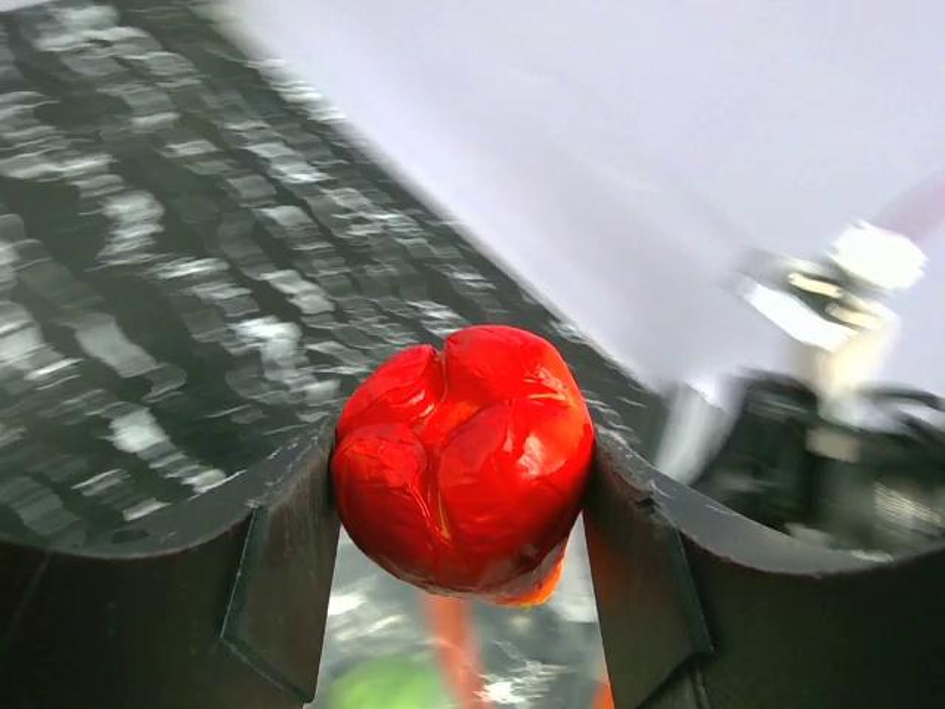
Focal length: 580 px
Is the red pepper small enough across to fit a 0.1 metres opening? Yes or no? yes
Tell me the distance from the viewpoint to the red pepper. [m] 0.11 metres
